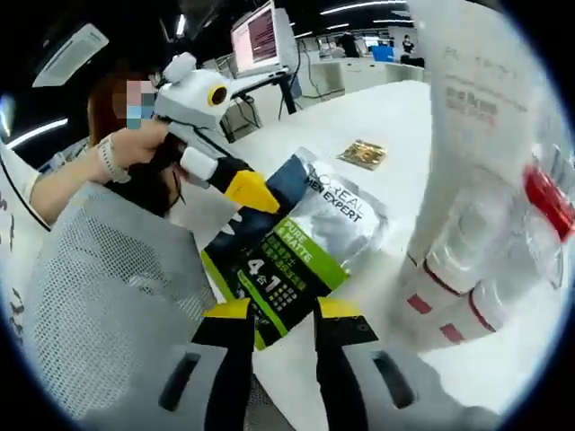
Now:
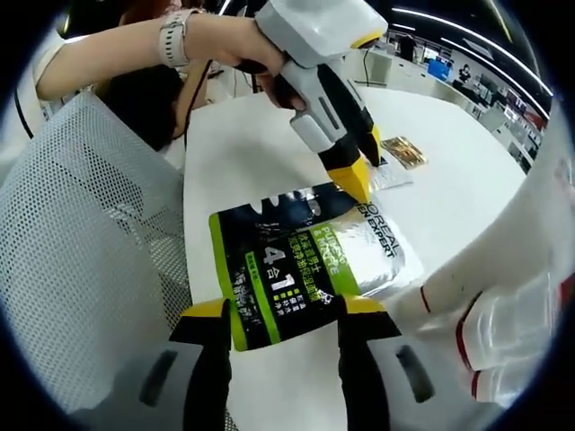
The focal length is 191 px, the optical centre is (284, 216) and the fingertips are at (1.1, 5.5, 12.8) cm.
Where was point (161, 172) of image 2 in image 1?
[171, 235]
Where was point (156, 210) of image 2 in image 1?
[176, 269]
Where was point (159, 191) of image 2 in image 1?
[175, 253]
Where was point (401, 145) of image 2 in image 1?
[360, 149]
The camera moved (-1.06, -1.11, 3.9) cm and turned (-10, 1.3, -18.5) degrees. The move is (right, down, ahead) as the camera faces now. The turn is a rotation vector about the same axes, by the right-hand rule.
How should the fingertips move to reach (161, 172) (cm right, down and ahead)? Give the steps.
Same point in image 1: (171, 235)
Lens distortion: too large to triangulate
Depth by eye ≈ 18.3 cm
Right of the camera ≈ -14.3 cm
Down from the camera ≈ -5.0 cm
From the fingertips = (right, down, depth) - fingertips = (-14.3, -5.0, 18.3) - (1.1, 5.5, 12.8) = (-15.4, -10.5, 5.5) cm
Between the fingers? no
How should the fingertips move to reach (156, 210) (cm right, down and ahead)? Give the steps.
Same point in image 1: (176, 269)
Lens distortion: too large to triangulate
Depth by eye ≈ 16.3 cm
Right of the camera ≈ -13.1 cm
Down from the camera ≈ -0.6 cm
From the fingertips = (right, down, depth) - fingertips = (-13.1, -0.6, 16.3) - (1.1, 5.5, 12.8) = (-14.2, -6.1, 3.5) cm
Between the fingers? no
